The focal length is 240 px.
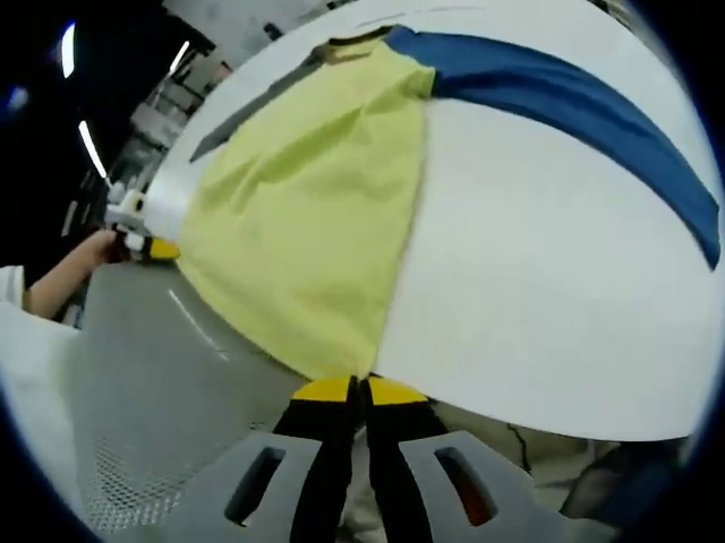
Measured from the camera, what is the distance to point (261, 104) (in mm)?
331

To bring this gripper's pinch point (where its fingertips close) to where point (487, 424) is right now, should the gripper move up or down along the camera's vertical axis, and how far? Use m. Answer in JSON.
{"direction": "down", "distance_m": 0.018}

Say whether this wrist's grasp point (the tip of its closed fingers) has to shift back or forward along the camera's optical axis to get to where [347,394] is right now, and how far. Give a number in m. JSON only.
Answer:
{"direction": "back", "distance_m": 0.037}

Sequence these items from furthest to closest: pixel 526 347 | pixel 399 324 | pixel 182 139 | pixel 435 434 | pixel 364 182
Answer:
1. pixel 182 139
2. pixel 364 182
3. pixel 399 324
4. pixel 526 347
5. pixel 435 434

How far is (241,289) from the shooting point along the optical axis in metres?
0.18

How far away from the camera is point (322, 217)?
0.517 feet

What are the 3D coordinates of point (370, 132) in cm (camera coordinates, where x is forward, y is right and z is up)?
(15.5, 0.9, 10.1)

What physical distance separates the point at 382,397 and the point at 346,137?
181 millimetres

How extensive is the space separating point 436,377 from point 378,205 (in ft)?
0.33

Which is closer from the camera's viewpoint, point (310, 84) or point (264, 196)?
point (264, 196)

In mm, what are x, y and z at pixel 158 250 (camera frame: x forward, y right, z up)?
(274, -308, 32)

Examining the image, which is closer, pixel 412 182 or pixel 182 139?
pixel 412 182

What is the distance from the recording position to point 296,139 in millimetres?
191

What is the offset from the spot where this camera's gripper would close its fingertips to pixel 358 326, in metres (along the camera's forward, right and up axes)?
(0.001, -0.012, 0.025)

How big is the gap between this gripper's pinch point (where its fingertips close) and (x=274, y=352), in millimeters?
78

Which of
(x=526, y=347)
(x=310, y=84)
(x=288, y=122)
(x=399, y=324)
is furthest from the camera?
(x=310, y=84)

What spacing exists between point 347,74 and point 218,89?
1518mm

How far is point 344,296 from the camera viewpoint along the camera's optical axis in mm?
133

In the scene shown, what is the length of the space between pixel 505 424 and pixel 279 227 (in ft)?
0.63

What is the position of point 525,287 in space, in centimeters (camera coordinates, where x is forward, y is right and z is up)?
(9.7, 8.1, -0.8)

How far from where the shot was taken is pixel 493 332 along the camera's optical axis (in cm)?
10.0

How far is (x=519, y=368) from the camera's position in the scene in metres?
0.09

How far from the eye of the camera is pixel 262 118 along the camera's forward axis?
0.28 meters

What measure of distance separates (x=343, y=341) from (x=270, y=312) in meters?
0.06

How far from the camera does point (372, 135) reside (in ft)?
0.51

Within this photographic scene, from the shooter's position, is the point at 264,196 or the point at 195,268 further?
the point at 195,268

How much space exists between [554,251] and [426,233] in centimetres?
7.3
